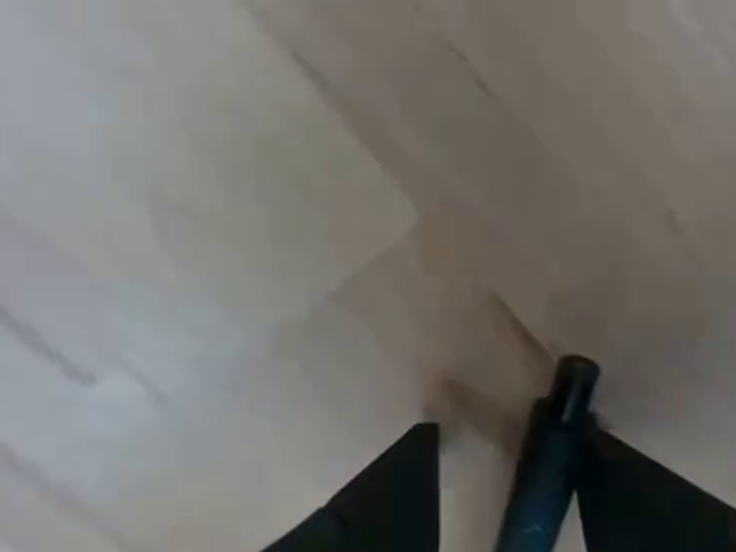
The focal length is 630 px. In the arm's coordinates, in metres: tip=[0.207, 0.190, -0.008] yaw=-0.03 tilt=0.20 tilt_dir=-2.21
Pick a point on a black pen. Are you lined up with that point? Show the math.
Black pen: at (535, 503)
Spot straight below the gripper: (514, 435)
Offset right in the picture: about 0.005 m
Offset up in the picture: about -0.013 m
Picture right, in the arm's axes = (cos(yaw), sin(yaw)) = (cos(-0.03), sin(-0.03)) = (1.000, -0.030)
Picture up, in the arm's axes = (-sin(yaw), cos(yaw)) = (0.030, 1.000)
Move = offset right * picture right + offset up * picture up = 0.005 * (1.000, -0.030) + (-0.013) * (0.030, 1.000) = (0.005, -0.013) m
Goal = tip + move = (0.207, 0.190) + (0.005, -0.013) = (0.212, 0.177) m
Distance to move = sqrt(0.005^2 + (-0.013)^2) = 0.014 m
Lined up (within 0.02 m)? 0.014 < 0.02, so yes
